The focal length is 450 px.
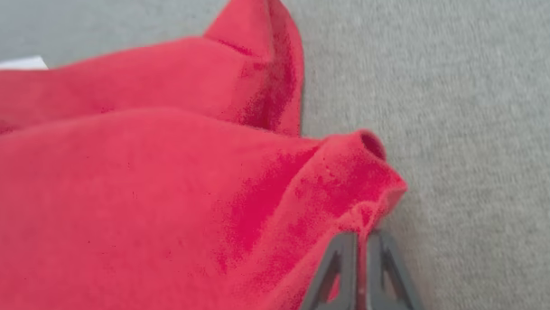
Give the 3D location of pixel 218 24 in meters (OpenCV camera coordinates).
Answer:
(-0.022, -0.052, 0.203)

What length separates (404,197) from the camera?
148 mm

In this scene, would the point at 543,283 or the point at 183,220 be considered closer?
the point at 543,283

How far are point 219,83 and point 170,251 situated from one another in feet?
0.230

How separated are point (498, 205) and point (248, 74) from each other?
10.6cm

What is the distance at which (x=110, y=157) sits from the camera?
16.0 cm

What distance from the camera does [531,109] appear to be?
14.6 centimetres

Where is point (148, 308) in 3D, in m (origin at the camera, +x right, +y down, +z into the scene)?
(-0.038, 0.047, 0.140)

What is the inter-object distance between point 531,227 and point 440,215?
2.9 cm

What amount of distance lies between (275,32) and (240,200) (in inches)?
3.43

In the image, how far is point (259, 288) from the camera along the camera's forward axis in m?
0.133

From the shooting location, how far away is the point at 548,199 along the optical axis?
12.7 cm

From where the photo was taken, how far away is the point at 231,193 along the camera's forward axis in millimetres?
146

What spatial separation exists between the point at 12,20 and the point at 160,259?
27.9cm

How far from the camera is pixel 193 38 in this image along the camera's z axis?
0.200m

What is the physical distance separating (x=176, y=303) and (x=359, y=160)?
71 millimetres

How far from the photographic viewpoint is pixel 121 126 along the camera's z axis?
164 millimetres

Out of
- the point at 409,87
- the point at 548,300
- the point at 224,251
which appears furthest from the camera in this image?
the point at 409,87

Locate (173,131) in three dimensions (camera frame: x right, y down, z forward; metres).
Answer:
(-0.032, -0.007, 0.158)

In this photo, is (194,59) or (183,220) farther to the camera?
(194,59)

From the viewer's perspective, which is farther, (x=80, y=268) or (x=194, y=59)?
(x=194, y=59)

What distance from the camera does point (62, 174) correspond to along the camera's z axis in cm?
16.2

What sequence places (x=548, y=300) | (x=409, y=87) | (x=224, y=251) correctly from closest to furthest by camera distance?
(x=548, y=300) → (x=224, y=251) → (x=409, y=87)
